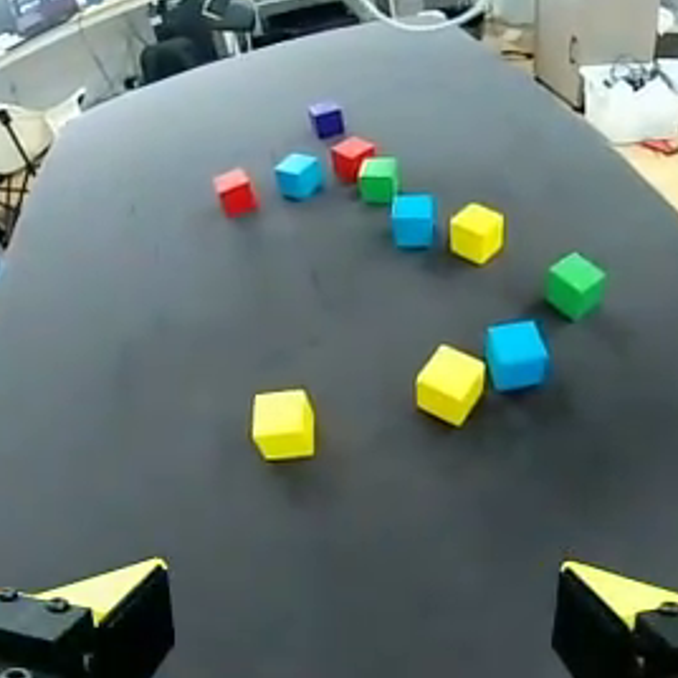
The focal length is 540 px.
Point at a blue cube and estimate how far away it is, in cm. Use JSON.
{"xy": [514, 350], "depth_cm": 31.1}
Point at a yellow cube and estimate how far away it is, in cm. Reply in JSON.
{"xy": [451, 378], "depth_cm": 30.5}
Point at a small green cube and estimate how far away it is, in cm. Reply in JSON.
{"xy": [575, 287], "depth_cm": 33.3}
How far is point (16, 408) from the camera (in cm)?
38.0
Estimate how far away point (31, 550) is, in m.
0.302
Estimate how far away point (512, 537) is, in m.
0.275
